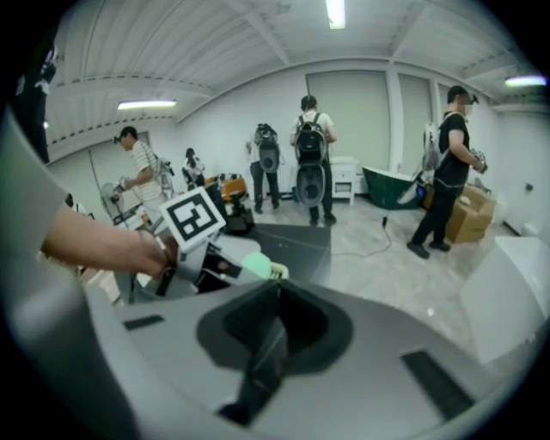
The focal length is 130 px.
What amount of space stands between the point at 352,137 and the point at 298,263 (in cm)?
289.1

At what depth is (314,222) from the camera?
1.808 m

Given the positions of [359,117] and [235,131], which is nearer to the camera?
[359,117]

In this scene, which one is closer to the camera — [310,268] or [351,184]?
[310,268]

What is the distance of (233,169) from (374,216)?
134.93 inches

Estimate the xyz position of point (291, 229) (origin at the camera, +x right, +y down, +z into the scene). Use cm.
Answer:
(4.3, 4.3, 43.0)

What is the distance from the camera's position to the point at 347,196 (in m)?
2.155

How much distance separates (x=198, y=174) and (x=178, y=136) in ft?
7.684

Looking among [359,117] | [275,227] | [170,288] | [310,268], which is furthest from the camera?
[359,117]

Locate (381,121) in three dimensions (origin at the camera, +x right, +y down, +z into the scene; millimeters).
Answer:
(1992, -1848, 1771)

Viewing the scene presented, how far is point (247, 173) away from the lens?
3.194 meters

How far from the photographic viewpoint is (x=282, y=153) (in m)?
2.712

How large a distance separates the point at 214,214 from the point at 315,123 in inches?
55.78

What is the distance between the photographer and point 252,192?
3150mm

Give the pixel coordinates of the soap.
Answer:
[256, 265]

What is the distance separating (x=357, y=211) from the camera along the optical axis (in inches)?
76.73

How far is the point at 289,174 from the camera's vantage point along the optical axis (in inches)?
113.06

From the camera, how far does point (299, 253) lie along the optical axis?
1.068 feet
